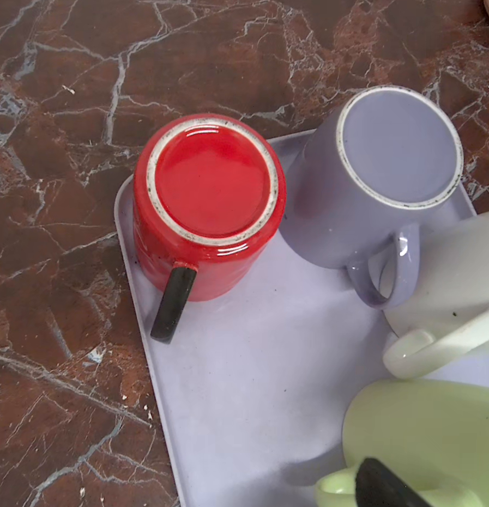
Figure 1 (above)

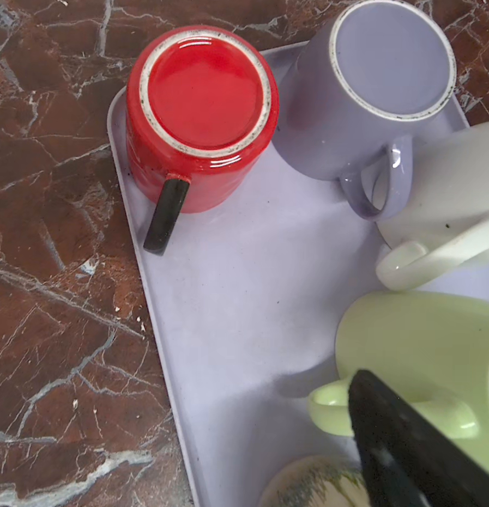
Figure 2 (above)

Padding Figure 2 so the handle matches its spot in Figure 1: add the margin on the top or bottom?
Top.

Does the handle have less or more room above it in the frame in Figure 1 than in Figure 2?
More.

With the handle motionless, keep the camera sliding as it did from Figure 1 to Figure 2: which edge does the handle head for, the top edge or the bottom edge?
The top edge.

